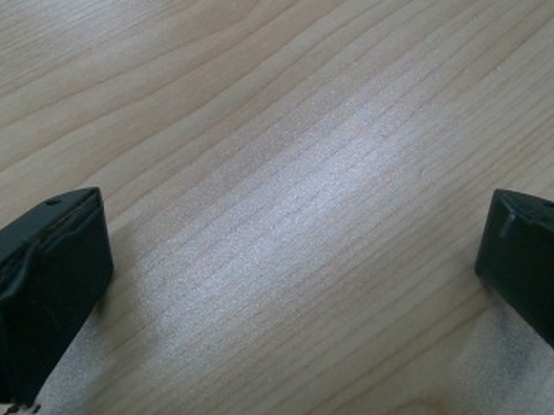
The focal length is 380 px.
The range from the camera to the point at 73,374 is 86 mm.
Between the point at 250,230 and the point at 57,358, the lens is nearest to the point at 57,358.
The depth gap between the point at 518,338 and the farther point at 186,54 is 30 mm.
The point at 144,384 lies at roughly 86 mm from the camera.
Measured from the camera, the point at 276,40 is 128 mm away.
